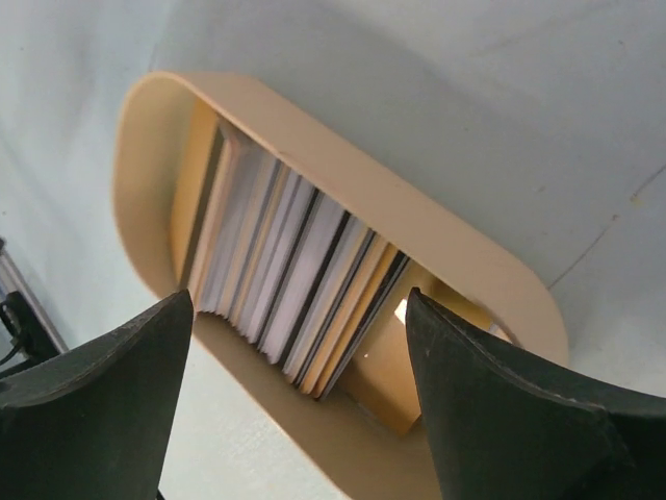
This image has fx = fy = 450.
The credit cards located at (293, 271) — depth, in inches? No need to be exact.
6 inches
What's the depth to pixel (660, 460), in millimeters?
51 millimeters
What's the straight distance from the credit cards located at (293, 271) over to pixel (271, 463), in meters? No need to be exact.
0.16 meters
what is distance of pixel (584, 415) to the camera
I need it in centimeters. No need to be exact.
6 centimeters
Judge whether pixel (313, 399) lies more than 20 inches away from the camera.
nope
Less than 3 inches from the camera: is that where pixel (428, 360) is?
nope
